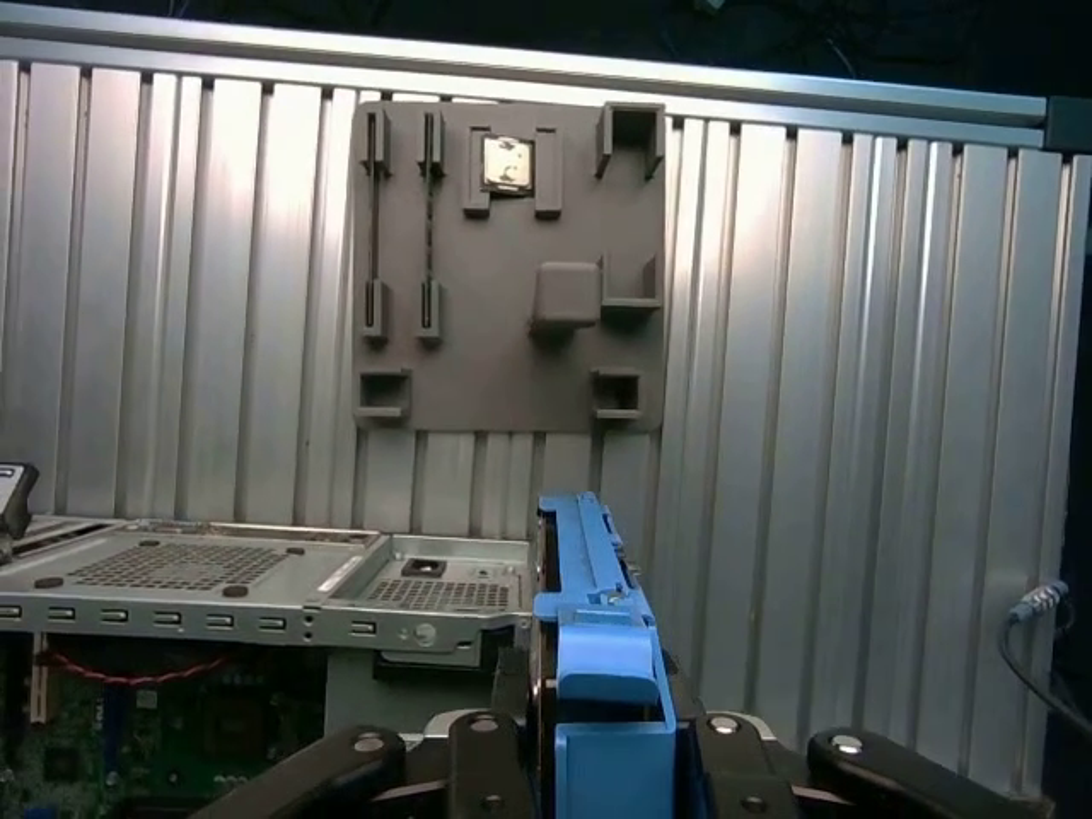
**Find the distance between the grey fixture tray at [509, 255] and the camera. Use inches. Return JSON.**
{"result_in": 17.5}

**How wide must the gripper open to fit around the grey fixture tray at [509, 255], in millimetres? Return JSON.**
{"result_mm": 196}

